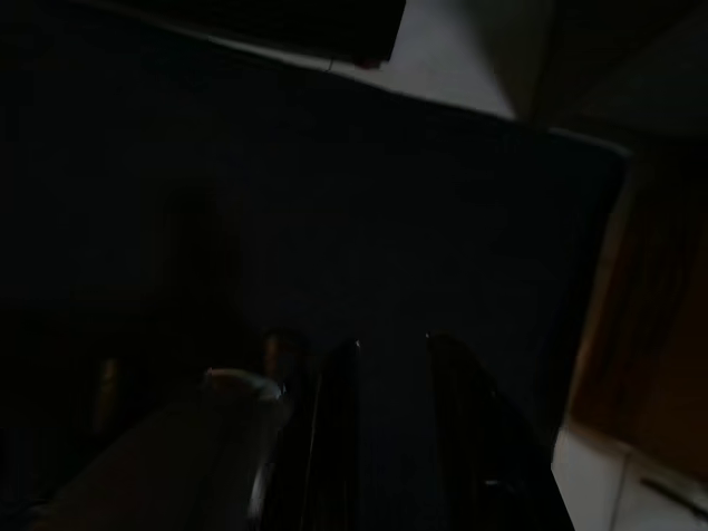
(1) Find the depth of the surface at (x=364, y=326).
a. 0.15 m
b. 0.30 m
c. 0.58 m
Solution: c. 0.58 m
(2) Any idea how far the surface at (x=300, y=327) is from the surface at (x=364, y=326)?
a. 0.08 m
b. 0.18 m
Solution: a. 0.08 m
(3) Quick one: the surface at (x=694, y=290) nearer the lens than the surface at (x=253, y=334)?
a. No
b. Yes
Solution: b. Yes
(4) How far is the surface at (x=347, y=67) from me, looking through this camera?
a. 0.12 m
b. 1.17 m
c. 0.55 m
d. 0.26 m
Solution: c. 0.55 m
